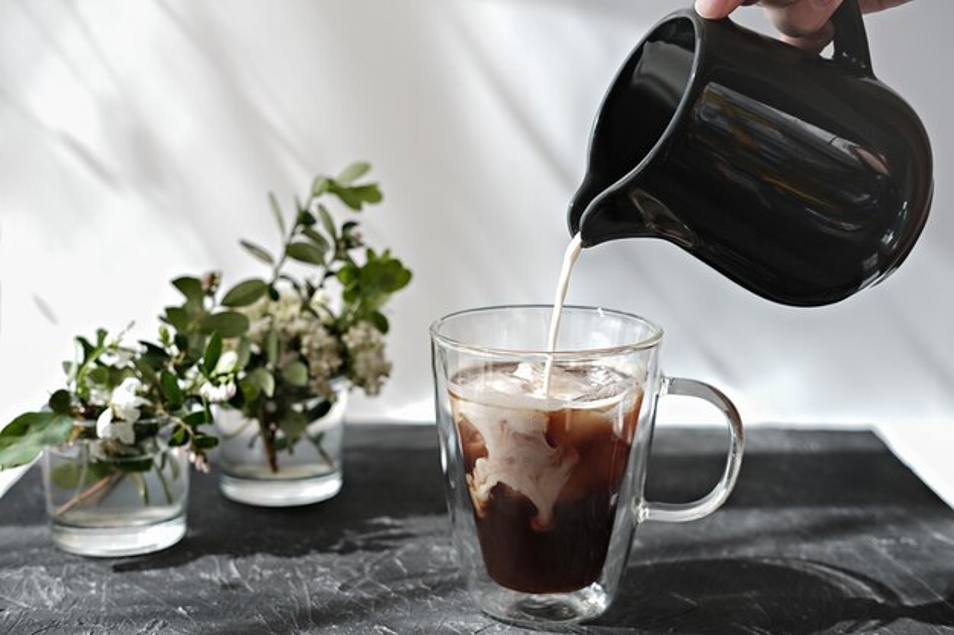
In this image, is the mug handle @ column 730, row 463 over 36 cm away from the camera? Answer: yep
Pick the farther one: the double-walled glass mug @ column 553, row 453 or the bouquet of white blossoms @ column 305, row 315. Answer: the bouquet of white blossoms
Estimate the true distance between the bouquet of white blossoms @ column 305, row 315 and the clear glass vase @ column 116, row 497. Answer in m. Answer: roughly 0.128 m
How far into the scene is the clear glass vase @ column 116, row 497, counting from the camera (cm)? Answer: roughly 84.6 cm
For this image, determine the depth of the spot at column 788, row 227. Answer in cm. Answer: roughly 72.0 cm
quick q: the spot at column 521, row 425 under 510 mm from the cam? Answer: nope
